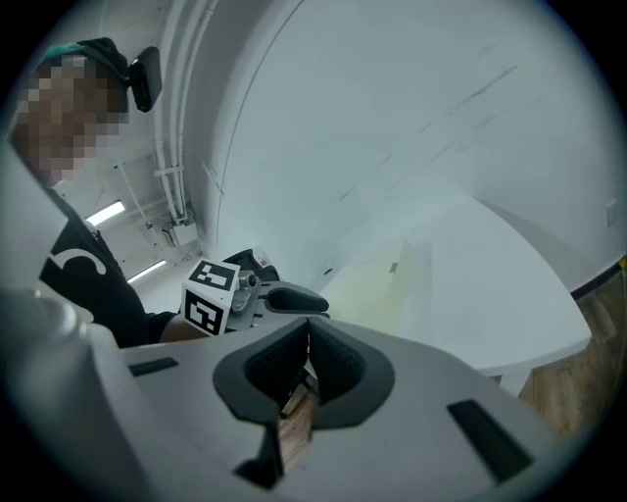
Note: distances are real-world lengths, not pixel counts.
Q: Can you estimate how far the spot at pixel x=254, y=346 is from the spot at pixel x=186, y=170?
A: 4160 millimetres
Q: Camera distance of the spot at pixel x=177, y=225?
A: 2498 millimetres
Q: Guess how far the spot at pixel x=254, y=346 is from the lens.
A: 63 millimetres
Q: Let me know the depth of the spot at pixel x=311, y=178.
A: 813 millimetres
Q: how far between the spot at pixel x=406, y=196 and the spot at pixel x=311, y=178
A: 516 millimetres
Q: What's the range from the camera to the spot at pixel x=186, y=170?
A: 2520 millimetres
